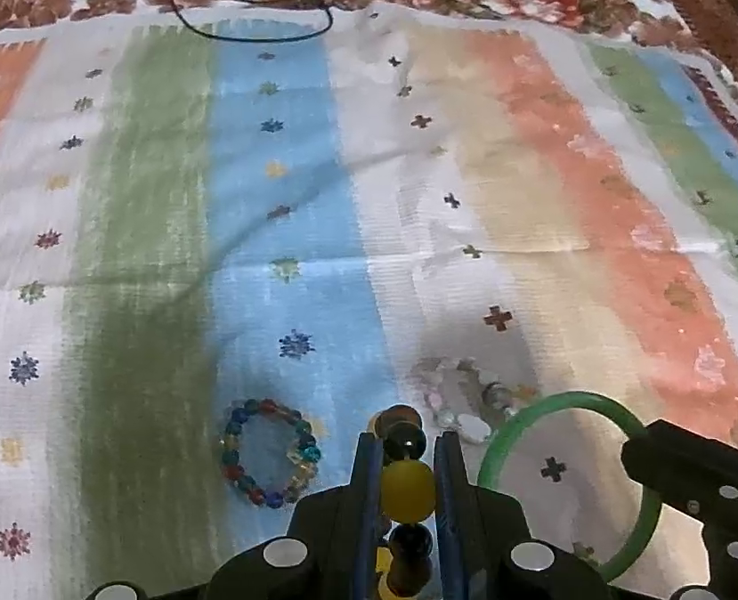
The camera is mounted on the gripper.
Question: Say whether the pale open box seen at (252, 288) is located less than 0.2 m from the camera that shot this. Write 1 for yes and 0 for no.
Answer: Not in frame

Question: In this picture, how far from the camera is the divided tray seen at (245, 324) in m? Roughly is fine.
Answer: Not visible

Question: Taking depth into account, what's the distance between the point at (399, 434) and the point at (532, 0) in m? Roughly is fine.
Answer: 0.83 m

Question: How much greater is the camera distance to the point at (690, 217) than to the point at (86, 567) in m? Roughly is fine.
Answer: 0.26 m

